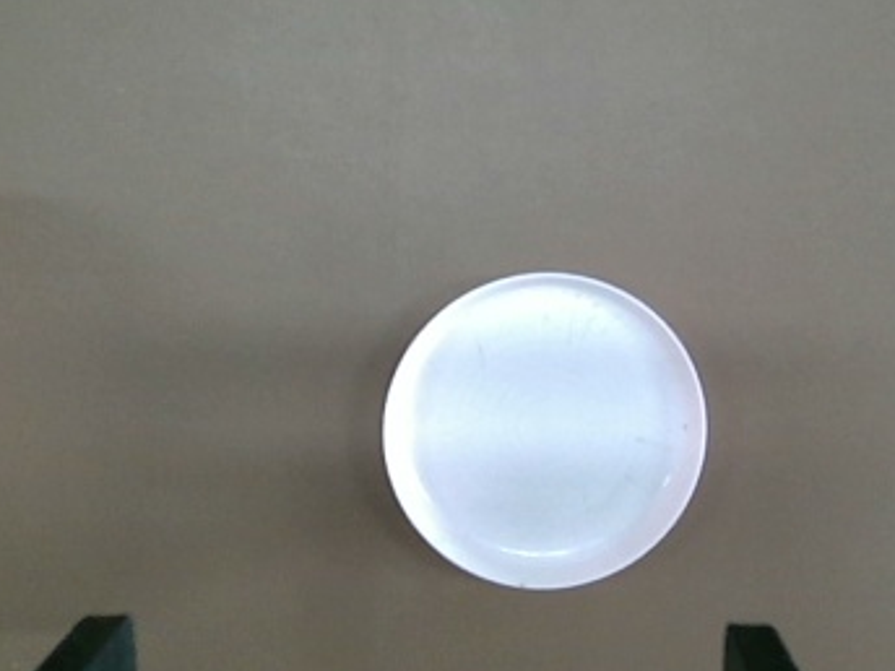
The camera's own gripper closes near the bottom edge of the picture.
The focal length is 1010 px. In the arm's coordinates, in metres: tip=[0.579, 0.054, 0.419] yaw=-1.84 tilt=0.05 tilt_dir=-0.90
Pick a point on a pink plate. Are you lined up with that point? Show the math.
Pink plate: pixel (545, 427)
Where the gripper would land: (458, 334)
Error right in the picture ≈ 0.049 m
Error up in the picture ≈ -0.057 m
Picture right, in the arm's axes = (cos(yaw), sin(yaw)) = (cos(-1.84), sin(-1.84)) = (-0.266, -0.964)
Picture up, in the arm's axes = (-sin(yaw), cos(yaw)) = (0.964, -0.266)
Move = error right × picture right + error up × picture up = 0.049 × (-0.266, -0.964) + (-0.057) × (0.964, -0.266) = (-0.068, -0.032) m
Goal = tip + move = (0.579, 0.054) + (-0.068, -0.032) = (0.511, 0.022) m
Distance to move = √((-0.068)² + (-0.032)²) = 0.075 m
Lined up (within 0.02 m)? 0.075 ≥ 0.02, so no
